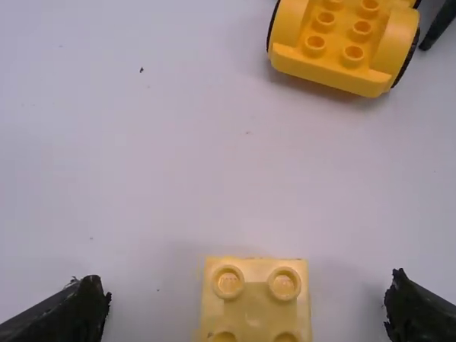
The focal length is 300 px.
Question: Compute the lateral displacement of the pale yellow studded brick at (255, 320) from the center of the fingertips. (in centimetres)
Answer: 0.3 right

